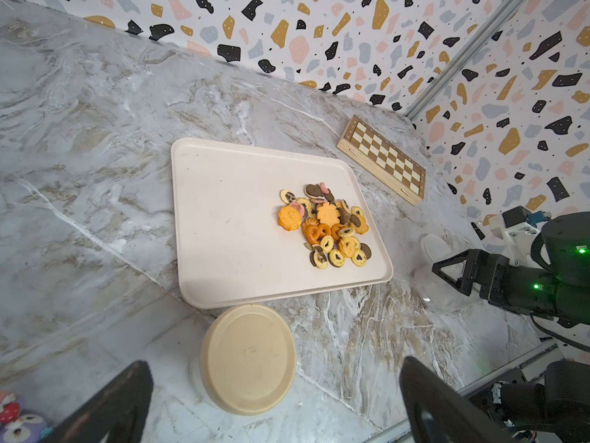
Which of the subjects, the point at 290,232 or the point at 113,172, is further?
the point at 290,232

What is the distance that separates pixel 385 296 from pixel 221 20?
2.048ft

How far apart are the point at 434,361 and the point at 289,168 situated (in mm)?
411

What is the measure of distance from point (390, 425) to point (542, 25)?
0.908m

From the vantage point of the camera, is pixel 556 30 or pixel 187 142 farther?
pixel 556 30

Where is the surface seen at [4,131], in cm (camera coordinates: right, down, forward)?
(-36.5, -10.6, 28.6)

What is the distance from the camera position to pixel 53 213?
27.1 cm

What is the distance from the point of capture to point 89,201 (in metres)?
0.295

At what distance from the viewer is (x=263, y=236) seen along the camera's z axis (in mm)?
387

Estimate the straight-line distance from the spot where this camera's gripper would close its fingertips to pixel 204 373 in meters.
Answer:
0.124

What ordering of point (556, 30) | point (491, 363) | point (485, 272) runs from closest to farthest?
point (485, 272)
point (491, 363)
point (556, 30)

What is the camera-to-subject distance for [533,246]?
348 mm

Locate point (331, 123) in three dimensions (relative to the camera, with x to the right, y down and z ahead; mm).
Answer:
(88, -229, 643)

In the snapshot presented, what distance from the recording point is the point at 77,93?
356mm

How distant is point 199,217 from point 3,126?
26.0 centimetres

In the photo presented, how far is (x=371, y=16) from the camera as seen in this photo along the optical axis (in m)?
0.637

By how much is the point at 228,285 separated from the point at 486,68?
0.907 m

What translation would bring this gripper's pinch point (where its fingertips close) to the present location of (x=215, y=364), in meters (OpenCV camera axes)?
(-0.054, 0.049, 0.090)

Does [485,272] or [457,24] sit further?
[457,24]

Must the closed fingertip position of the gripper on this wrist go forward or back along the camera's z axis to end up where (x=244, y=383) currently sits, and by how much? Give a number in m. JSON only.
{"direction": "forward", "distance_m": 0.094}

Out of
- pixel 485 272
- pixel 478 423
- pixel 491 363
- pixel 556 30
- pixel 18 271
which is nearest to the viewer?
pixel 478 423

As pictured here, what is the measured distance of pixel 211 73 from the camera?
521mm

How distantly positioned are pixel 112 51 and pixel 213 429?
0.571 meters

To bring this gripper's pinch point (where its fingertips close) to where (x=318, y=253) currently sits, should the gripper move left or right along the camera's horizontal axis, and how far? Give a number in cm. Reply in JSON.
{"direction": "right", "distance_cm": 4.4}

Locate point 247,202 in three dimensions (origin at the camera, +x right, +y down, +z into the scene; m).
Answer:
(-0.080, -0.029, 0.405)

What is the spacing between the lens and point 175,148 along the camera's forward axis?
15.00 inches

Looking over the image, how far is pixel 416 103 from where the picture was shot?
91.5 centimetres
